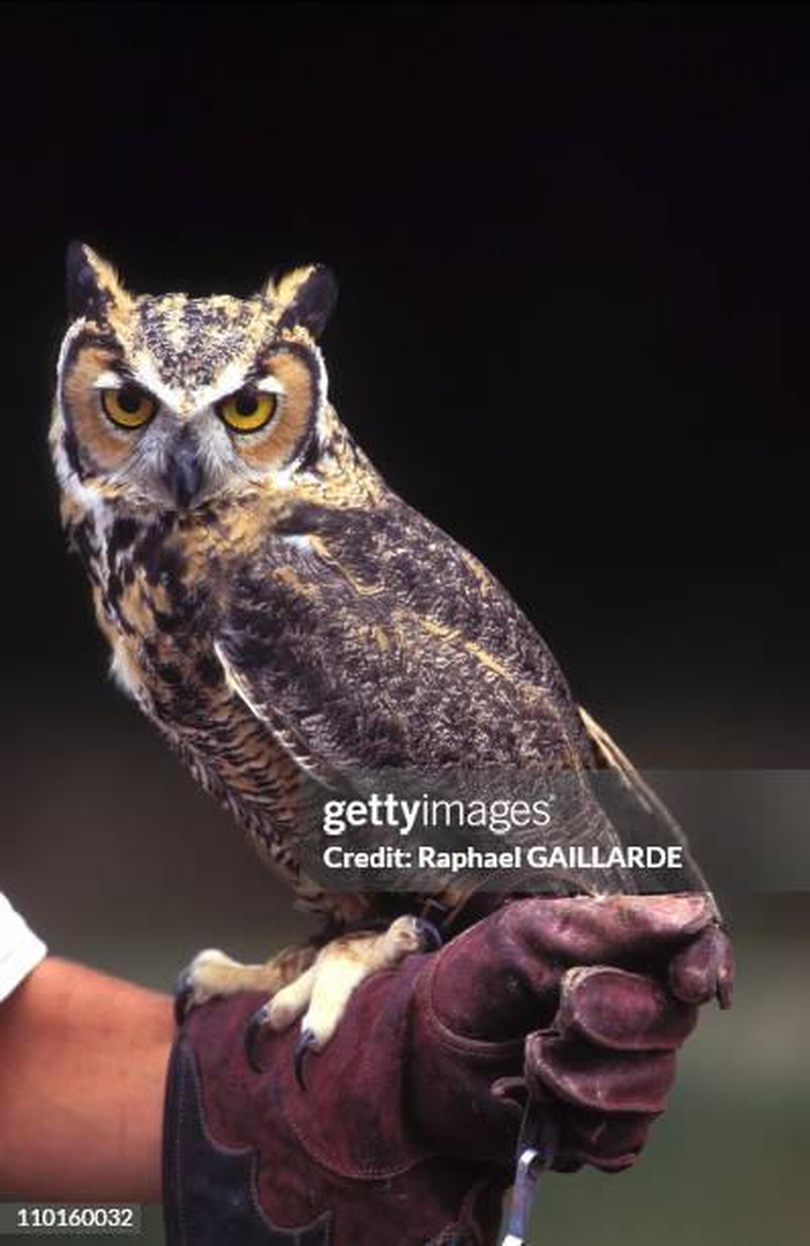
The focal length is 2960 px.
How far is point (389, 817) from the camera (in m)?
1.299
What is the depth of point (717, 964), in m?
1.161
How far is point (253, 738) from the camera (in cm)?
132.3
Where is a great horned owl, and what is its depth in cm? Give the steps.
Pixel: (283, 599)
Opposite edges: (82, 245), (430, 929)
Size in pixels = sqrt((430 - 82)^2 + (929 - 245)^2) = 767 px
True size: about 34.0 cm
Depth = focal length * true size / size in pixels = 2960 * 34.0 / 767 = 131.2 cm
